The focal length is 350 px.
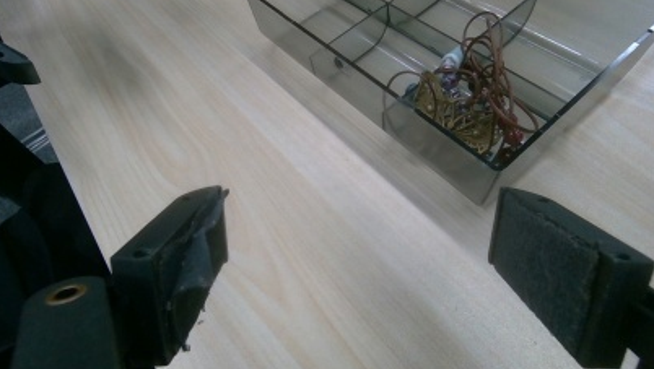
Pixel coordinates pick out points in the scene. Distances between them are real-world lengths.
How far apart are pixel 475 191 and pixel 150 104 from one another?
0.214m

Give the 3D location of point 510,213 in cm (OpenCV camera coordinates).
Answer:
(4.7, 0.7, 9.0)

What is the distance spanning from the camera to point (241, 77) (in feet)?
0.780

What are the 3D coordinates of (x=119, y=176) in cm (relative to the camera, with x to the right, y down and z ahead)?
(-12.7, -0.5, 21.5)

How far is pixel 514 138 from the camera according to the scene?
0.153 meters

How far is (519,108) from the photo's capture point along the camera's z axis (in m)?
0.188

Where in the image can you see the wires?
(469, 99)

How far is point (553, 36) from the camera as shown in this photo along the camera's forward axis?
0.681 feet

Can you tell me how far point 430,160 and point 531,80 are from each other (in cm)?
8.4

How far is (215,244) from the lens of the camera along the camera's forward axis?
0.287 feet

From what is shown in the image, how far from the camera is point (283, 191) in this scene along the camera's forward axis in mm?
190

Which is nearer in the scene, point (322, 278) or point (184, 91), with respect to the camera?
point (322, 278)

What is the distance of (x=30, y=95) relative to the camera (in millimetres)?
268

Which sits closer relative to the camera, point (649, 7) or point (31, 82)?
point (31, 82)

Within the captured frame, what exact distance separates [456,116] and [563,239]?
0.106 meters

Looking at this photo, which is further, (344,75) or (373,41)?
(373,41)

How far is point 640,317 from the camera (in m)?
0.062

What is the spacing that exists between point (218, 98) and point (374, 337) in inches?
6.82
